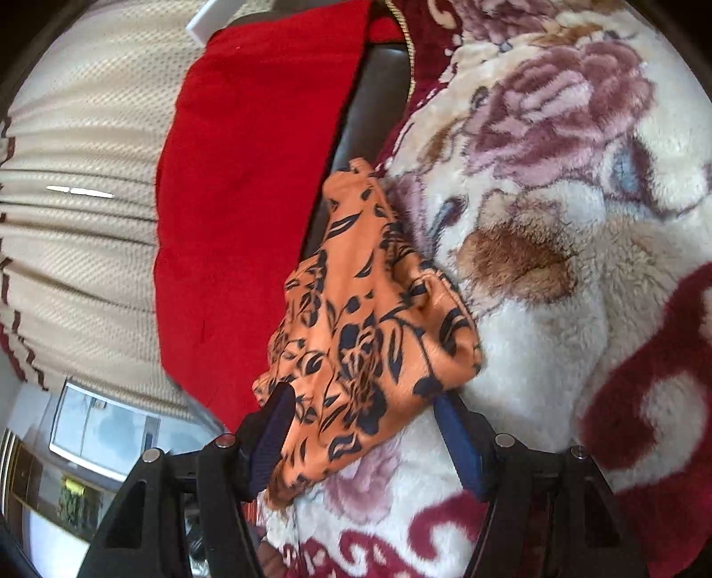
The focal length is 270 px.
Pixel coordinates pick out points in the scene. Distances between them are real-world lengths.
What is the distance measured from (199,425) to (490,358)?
169.2cm

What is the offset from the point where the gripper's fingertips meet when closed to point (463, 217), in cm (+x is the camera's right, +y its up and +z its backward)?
(5.5, 8.8, -0.7)

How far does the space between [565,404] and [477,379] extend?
4.3 centimetres

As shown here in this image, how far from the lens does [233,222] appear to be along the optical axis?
0.495 m

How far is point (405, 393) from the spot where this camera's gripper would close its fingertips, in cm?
2.5

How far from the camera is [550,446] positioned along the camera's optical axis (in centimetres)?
6.6

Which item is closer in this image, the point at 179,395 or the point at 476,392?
the point at 476,392

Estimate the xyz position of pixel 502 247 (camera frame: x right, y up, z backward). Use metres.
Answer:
(0.063, 0.028, -0.108)

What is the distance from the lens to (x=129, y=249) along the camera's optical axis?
0.755 meters

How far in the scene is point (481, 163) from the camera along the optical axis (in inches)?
5.03

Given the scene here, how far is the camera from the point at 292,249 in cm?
46.7

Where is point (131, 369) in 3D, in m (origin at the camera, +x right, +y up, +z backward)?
(-1.244, -0.318, -1.073)

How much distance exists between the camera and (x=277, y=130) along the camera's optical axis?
0.380 metres

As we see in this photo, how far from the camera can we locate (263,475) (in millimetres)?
75

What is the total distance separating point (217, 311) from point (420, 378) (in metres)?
0.643

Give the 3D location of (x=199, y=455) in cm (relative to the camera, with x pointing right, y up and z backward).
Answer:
(-4.9, -4.4, -6.3)

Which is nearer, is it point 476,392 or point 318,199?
point 476,392

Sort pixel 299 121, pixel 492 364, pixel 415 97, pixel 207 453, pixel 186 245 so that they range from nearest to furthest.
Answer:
pixel 207 453
pixel 492 364
pixel 415 97
pixel 299 121
pixel 186 245

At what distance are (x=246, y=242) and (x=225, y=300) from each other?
0.170m

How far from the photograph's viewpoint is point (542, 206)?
0.089m

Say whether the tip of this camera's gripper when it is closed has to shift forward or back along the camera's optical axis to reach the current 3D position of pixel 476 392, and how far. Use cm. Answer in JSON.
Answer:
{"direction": "back", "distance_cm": 2.6}

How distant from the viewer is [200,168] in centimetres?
46.5

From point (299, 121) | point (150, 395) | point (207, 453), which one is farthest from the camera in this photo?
point (150, 395)

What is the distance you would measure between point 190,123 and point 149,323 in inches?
36.90

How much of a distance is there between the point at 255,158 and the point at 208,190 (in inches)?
6.06

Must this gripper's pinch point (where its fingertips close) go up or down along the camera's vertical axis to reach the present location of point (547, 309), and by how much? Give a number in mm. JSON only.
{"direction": "up", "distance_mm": 37}

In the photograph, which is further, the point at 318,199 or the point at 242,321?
the point at 242,321
